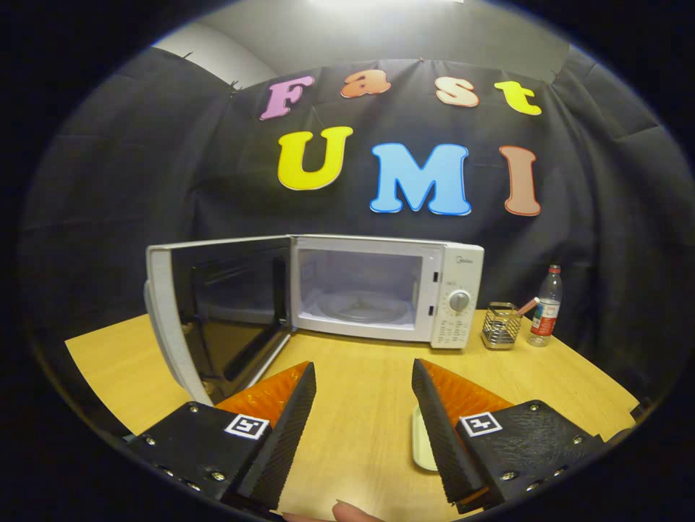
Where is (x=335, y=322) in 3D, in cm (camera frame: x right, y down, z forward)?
(-2.5, 13.9, 45.3)

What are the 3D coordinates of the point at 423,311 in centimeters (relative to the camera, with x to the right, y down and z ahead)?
(13.6, 10.3, 40.0)

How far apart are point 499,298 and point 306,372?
2.441 ft

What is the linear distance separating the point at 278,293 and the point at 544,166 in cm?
95.3

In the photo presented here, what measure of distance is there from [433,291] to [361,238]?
6.50 inches

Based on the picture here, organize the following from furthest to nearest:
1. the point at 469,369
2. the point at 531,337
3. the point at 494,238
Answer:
the point at 494,238 → the point at 531,337 → the point at 469,369

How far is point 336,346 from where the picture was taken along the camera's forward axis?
437mm

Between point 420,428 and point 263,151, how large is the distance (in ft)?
3.527

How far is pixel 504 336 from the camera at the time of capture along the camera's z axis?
1.301 feet

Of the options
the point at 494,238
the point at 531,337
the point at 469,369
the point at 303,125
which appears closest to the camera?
the point at 469,369

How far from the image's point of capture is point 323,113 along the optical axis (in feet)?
2.593

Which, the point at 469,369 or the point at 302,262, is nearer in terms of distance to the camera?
the point at 469,369

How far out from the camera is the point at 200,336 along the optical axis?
0.633ft

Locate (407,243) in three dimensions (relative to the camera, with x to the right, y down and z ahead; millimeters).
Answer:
(101, -35, 394)

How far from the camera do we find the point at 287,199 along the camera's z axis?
0.832 m

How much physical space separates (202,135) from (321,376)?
124.9 cm

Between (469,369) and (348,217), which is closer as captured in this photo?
(469,369)

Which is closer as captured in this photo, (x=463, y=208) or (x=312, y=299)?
(x=312, y=299)

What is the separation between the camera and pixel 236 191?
87.2 cm

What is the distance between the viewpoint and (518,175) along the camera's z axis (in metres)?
0.599

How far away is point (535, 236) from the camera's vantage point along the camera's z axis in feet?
1.959

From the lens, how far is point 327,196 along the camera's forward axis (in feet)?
2.616

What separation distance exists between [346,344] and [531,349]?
0.422 metres
